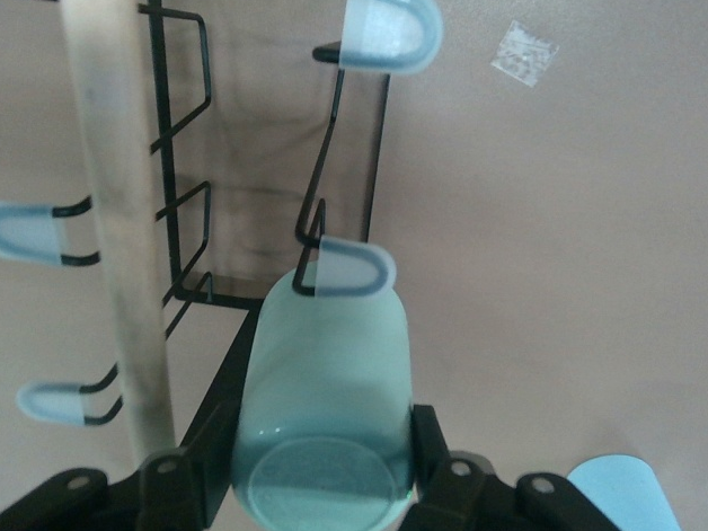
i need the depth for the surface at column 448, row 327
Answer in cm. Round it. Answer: 32
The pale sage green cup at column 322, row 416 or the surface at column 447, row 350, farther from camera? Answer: surface at column 447, row 350
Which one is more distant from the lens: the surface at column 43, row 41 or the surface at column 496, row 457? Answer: surface at column 496, row 457
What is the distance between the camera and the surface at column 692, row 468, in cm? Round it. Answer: 37
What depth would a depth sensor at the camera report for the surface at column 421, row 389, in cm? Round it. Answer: 35
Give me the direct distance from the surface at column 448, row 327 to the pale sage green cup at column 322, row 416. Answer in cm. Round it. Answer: 21
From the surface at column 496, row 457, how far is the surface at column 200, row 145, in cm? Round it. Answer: 34
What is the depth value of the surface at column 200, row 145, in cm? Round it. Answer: 27
